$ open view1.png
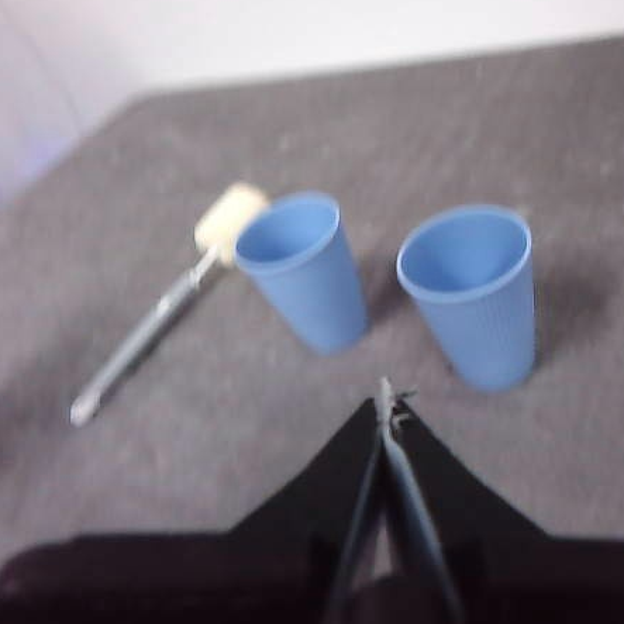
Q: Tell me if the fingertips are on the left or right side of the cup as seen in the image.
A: left
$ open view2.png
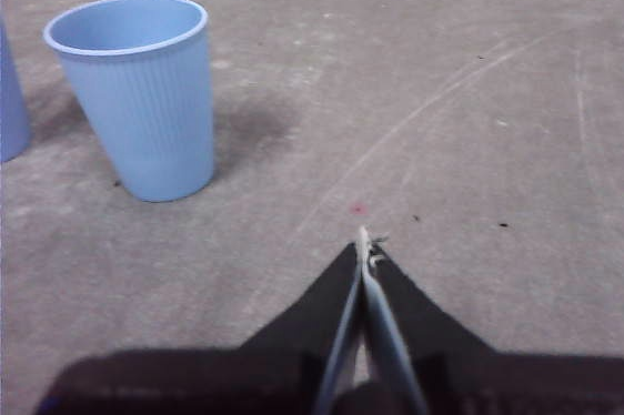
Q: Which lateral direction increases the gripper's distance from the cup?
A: right
